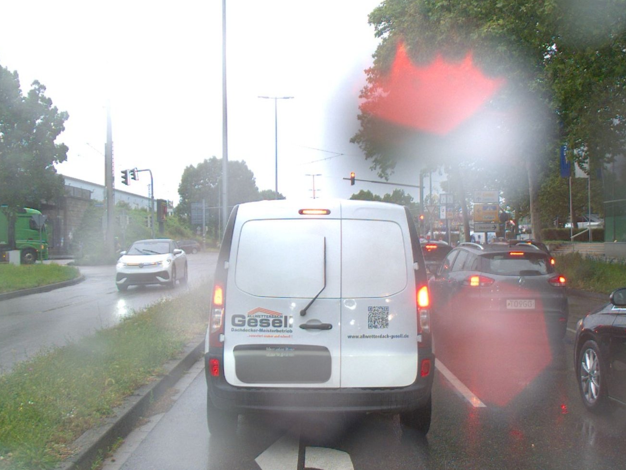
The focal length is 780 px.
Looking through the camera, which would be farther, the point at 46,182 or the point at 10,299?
the point at 46,182

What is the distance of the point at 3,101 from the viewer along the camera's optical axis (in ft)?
105

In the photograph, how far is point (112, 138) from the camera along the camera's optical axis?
52966mm

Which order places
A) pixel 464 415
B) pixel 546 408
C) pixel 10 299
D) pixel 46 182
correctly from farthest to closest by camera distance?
pixel 46 182 → pixel 10 299 → pixel 546 408 → pixel 464 415

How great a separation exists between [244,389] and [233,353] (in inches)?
10.1

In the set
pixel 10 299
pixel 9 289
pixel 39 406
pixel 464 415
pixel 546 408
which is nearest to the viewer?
pixel 464 415

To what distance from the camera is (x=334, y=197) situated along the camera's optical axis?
5.70m

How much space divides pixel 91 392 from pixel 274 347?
165cm

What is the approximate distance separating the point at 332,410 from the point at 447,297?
45.1 inches

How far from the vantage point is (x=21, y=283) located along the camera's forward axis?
26.2 meters

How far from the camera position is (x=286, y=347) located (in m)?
5.55

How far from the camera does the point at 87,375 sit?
7036 millimetres

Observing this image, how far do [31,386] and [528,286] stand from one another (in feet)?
23.9

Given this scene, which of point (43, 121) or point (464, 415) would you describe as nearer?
point (464, 415)

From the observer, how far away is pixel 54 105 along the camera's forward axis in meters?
32.5

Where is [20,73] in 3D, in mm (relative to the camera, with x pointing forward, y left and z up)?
(34136, 12691, 6666)

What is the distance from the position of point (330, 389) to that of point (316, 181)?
142 centimetres

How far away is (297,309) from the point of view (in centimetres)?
557

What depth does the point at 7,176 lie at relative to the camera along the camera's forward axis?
30604 millimetres

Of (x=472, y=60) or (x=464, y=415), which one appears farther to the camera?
(x=472, y=60)

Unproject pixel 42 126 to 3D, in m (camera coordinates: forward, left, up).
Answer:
(32.27, 11.12, 4.26)

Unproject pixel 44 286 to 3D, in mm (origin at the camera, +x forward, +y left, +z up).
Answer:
(27988, 9567, -1738)

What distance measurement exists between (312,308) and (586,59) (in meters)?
18.7
